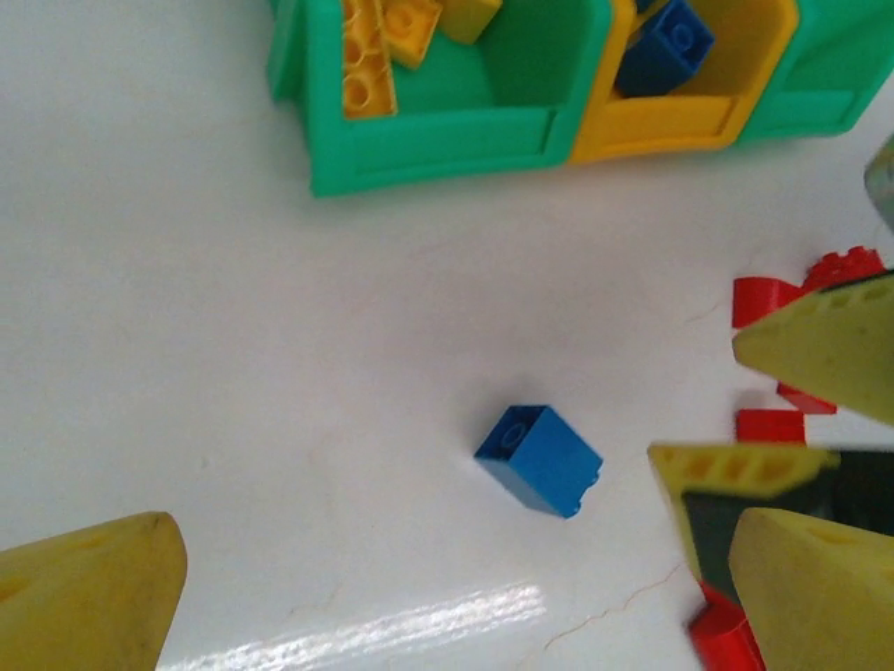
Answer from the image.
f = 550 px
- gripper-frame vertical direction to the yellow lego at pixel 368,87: up
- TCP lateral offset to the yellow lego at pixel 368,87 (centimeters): left by 3.5
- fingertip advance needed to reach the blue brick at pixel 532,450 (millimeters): 117
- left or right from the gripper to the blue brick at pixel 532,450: right
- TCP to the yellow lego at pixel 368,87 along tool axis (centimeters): 17.5
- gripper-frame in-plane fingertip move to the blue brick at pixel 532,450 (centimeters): right by 3.3, down by 7.1
